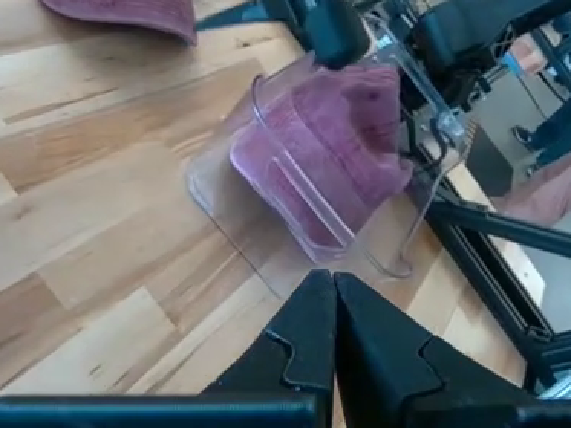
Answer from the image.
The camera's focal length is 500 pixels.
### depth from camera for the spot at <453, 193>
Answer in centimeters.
58.7 centimeters

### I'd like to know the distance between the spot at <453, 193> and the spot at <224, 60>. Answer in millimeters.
307 millimeters

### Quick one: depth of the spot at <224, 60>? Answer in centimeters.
48.2 centimeters

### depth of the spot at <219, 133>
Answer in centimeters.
43.6 centimeters

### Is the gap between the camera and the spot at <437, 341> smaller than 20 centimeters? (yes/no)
Yes

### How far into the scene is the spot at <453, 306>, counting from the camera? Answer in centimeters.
56.1 centimeters

